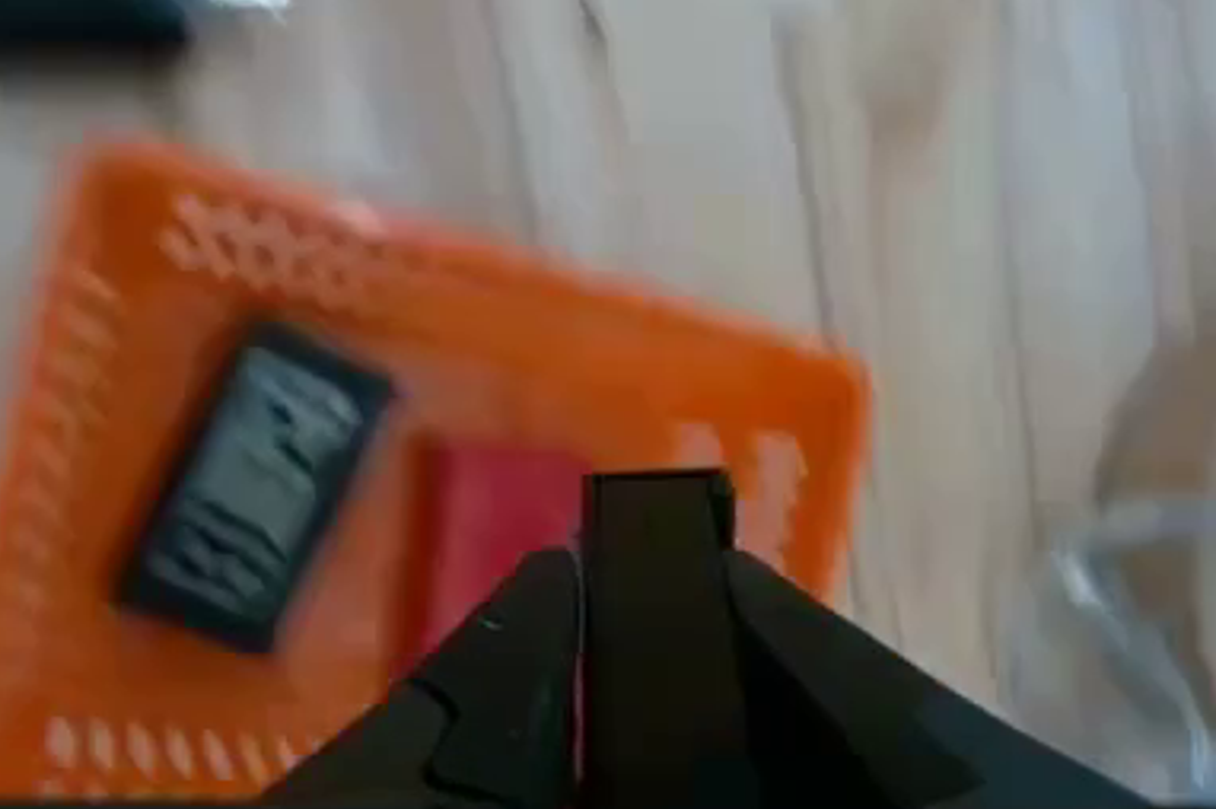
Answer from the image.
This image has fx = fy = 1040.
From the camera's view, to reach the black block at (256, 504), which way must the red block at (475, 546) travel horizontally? left
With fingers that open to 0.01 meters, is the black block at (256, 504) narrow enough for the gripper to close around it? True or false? false
